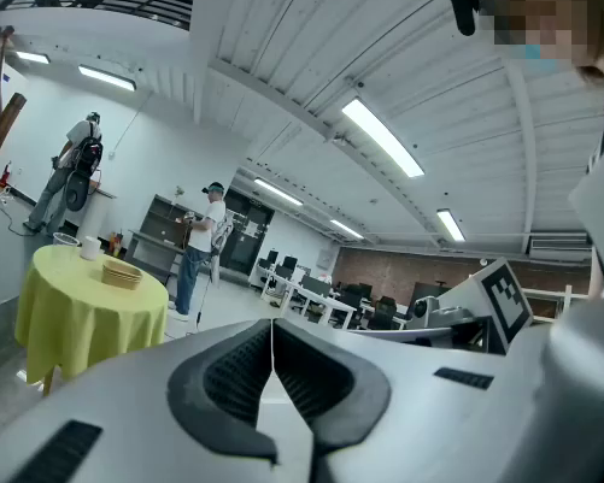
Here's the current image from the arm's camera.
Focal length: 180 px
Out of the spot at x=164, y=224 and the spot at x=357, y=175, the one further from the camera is the spot at x=357, y=175.
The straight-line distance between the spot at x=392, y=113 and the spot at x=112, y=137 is 11.9 feet.
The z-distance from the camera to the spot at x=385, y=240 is 16.7 feet.
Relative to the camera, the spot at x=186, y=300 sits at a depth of 5.5 feet.
